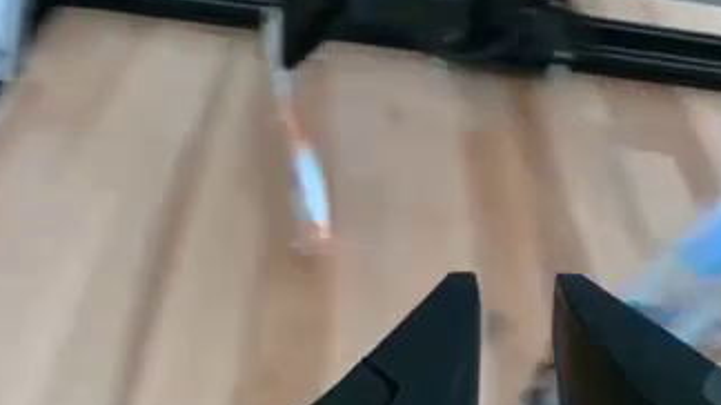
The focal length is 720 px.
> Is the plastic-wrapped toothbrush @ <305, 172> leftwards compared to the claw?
Yes.
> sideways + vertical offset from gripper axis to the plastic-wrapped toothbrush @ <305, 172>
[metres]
Left 0.11 meters / down 0.11 meters.
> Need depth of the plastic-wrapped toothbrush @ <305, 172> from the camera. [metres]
0.48 meters.
